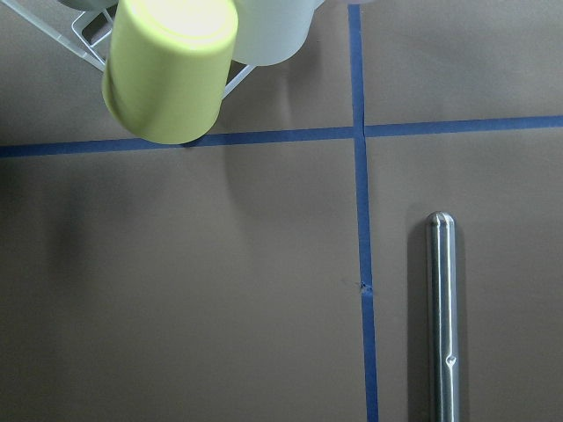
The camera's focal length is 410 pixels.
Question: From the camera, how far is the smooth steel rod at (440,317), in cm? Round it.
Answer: 33 cm

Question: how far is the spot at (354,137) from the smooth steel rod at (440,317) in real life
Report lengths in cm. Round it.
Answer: 16 cm

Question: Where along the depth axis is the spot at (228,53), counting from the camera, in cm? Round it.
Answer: 21 cm

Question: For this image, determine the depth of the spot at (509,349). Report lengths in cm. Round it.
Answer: 35 cm

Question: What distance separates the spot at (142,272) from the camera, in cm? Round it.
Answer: 35 cm

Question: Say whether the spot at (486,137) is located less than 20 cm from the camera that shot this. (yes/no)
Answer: No

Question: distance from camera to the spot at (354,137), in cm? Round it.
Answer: 35 cm

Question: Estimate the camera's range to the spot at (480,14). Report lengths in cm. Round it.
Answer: 34 cm

